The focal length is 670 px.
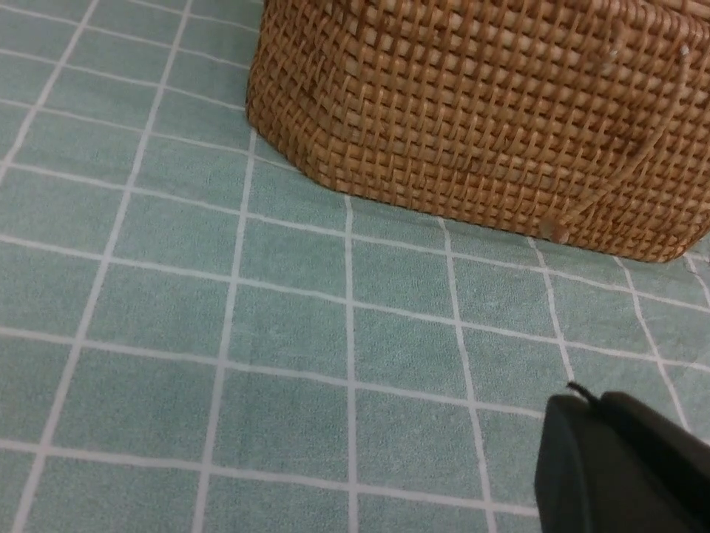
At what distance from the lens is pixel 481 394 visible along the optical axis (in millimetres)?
275

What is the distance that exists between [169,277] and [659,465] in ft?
0.686

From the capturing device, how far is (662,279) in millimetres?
382

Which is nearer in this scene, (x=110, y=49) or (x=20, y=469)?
(x=20, y=469)

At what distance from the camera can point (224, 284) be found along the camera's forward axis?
0.273 m

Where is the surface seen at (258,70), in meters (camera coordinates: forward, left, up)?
(0.353, 0.051, 0.103)

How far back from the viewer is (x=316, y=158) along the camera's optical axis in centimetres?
33.3

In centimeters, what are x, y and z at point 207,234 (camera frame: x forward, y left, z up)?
(29.0, 6.5, 1.4)

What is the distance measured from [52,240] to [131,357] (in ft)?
0.211

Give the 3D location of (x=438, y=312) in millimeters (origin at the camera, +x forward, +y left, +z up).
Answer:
(302, -37, -21)

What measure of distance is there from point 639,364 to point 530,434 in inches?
3.40

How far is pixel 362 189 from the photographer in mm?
342

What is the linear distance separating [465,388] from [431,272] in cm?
6.6

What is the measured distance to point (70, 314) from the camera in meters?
0.238

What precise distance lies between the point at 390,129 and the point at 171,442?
177mm

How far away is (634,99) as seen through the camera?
30.9cm

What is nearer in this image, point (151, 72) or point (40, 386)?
point (40, 386)

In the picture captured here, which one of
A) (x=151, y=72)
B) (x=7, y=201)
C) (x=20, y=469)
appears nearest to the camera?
(x=20, y=469)

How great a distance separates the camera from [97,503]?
19.5cm

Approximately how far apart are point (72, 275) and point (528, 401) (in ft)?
0.620

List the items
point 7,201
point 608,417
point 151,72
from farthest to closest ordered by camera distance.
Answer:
point 151,72, point 7,201, point 608,417

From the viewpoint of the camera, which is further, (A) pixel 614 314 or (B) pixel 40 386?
(A) pixel 614 314

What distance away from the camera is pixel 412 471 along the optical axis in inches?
9.33
